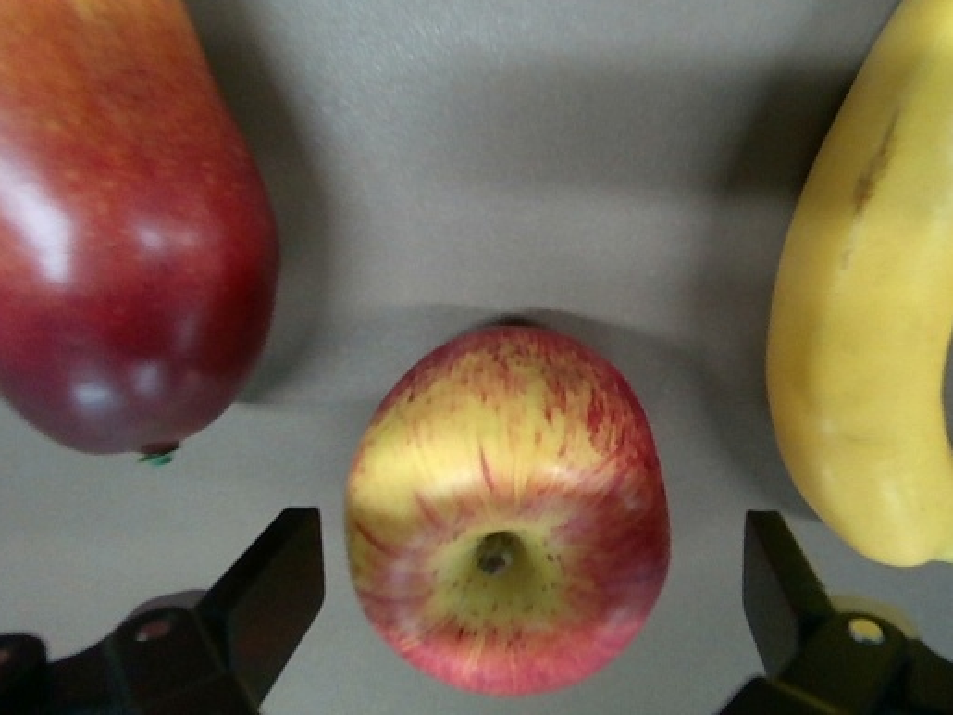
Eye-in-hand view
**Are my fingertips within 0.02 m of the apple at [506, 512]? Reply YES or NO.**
NO

